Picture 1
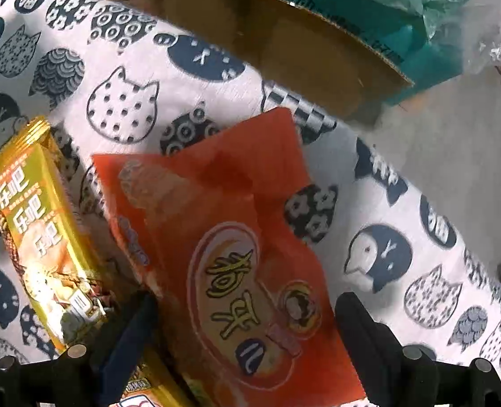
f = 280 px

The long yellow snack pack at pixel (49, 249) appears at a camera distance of 0.09 m.
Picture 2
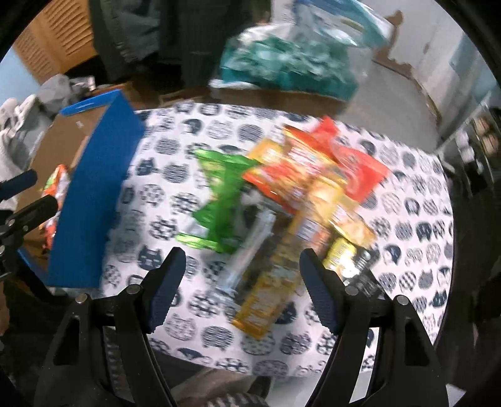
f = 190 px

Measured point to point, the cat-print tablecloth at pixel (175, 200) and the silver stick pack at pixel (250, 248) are 0.13 m apart.
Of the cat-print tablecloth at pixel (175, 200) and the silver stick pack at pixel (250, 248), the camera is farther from the cat-print tablecloth.
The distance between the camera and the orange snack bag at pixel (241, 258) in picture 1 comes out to 0.10 m.
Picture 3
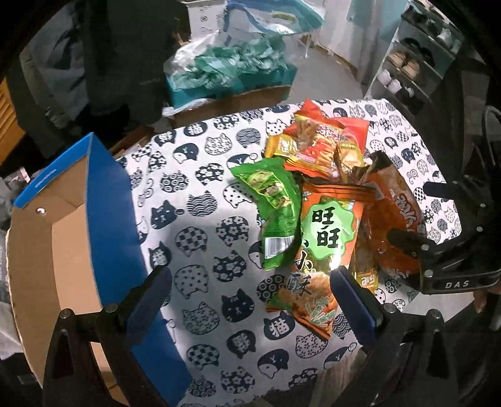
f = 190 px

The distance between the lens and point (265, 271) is 0.23 m.
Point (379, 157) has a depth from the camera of 0.14 m.
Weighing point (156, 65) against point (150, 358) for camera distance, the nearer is point (150, 358).
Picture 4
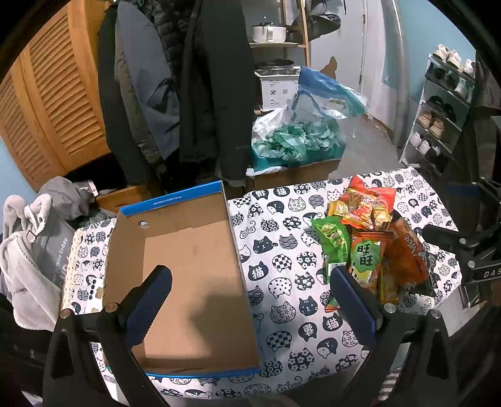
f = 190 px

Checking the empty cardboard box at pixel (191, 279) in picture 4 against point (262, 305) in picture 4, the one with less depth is point (262, 305) in picture 4.
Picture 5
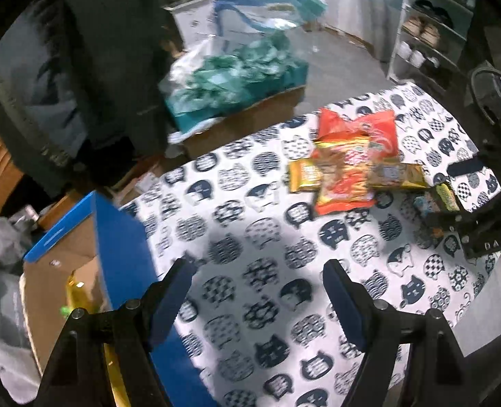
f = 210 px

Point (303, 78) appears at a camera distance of 0.46 m.
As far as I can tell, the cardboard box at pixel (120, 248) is 0.20 m from the camera.
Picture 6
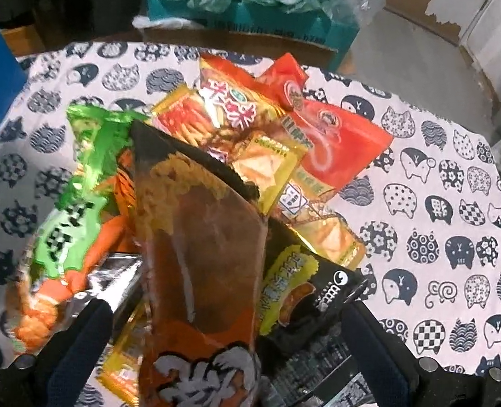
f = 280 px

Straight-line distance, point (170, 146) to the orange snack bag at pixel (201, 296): 0.06 m.
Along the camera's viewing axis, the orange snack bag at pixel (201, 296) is 0.10 m out.
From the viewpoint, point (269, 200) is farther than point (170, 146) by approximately 0.09 m.
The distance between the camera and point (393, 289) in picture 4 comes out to 0.26 m.
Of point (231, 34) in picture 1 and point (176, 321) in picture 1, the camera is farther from point (231, 34) in picture 1.
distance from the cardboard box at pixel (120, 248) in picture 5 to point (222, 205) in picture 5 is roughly 0.14 m
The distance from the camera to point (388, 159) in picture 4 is 1.12 m.
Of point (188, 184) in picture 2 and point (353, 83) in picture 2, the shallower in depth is point (188, 184) in picture 2.
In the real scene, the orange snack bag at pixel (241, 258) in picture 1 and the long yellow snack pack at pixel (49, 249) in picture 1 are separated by 0.08 m, point to point.
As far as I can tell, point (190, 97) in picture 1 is 0.12 m from the camera.
